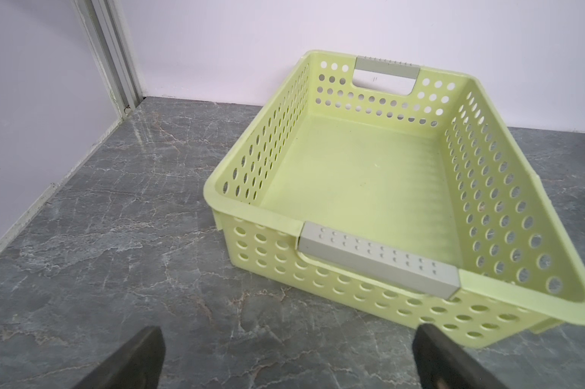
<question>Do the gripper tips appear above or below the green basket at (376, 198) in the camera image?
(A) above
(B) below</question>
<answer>(B) below</answer>
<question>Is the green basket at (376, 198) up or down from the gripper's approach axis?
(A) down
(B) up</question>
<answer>(A) down</answer>
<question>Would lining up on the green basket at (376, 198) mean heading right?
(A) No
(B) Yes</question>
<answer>(B) Yes</answer>
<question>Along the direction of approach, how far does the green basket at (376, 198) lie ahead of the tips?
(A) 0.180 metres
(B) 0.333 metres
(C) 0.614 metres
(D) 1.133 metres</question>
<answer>(A) 0.180 metres</answer>
